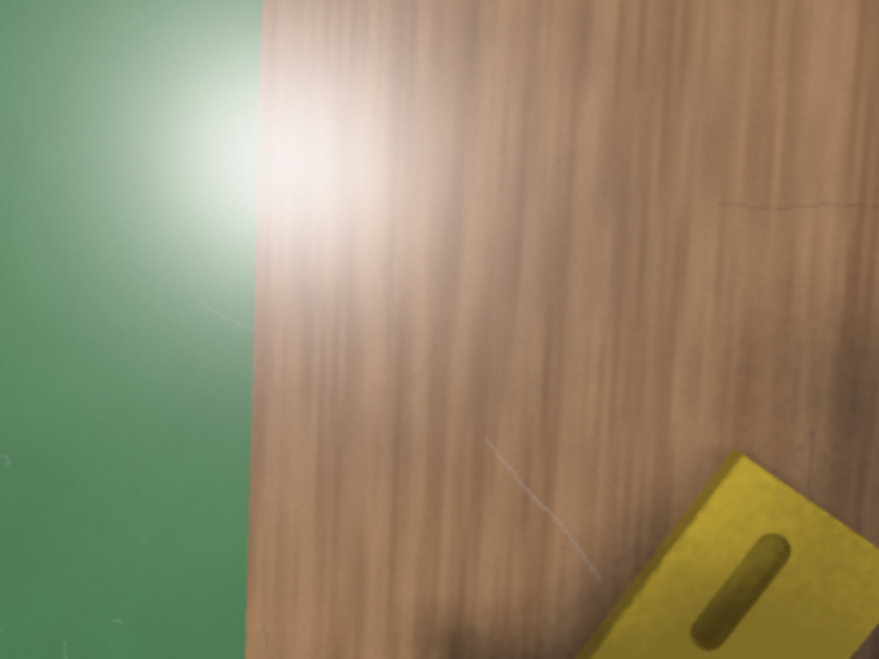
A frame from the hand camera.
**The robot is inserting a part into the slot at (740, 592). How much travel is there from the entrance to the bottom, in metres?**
0.005 metres

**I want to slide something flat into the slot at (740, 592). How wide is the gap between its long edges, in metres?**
0.008 metres

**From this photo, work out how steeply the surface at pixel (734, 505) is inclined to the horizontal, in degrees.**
0°

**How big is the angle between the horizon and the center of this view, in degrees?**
83°

